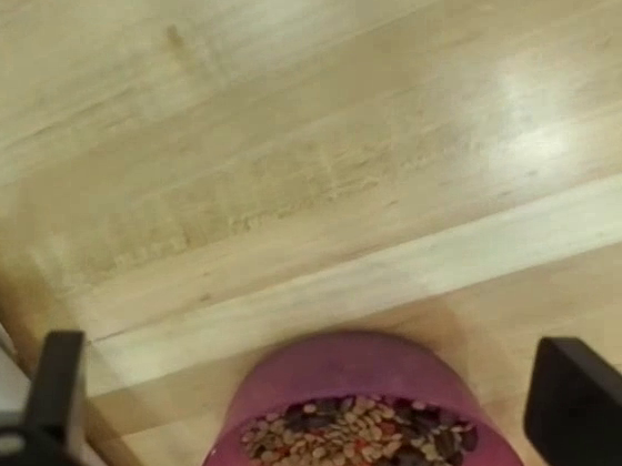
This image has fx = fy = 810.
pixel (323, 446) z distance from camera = 34 cm
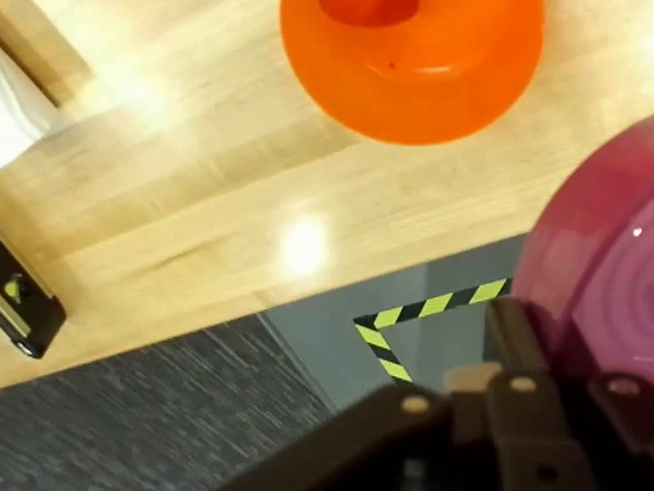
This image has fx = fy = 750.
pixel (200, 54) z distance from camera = 42 cm
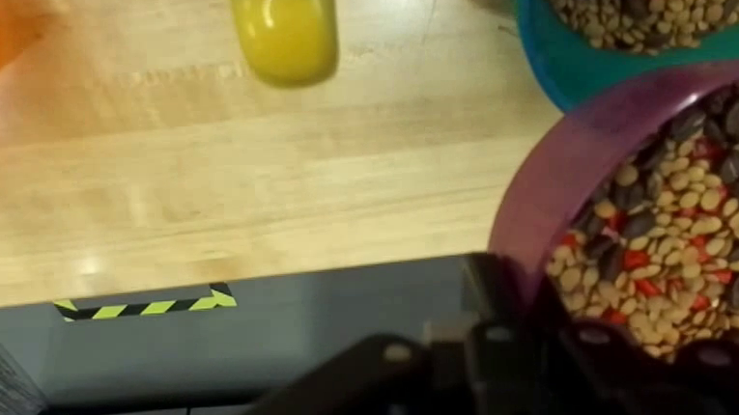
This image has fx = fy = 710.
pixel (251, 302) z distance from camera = 214 cm
